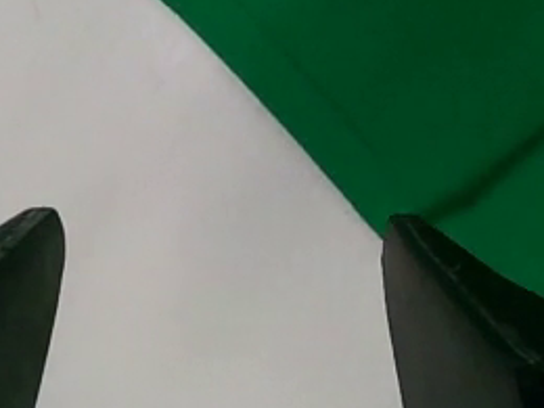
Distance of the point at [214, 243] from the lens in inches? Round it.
Around 13 inches.

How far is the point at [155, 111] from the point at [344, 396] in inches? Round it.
Around 6 inches, point to point.

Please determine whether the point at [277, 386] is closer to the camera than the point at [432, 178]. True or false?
False.

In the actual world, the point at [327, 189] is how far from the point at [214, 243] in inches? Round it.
My estimate is 2 inches.

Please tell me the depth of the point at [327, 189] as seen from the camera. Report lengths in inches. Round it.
Around 12 inches.

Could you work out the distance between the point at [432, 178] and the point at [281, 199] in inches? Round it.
Approximately 2 inches.

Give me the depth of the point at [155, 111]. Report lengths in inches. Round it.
Somewhere near 12 inches.

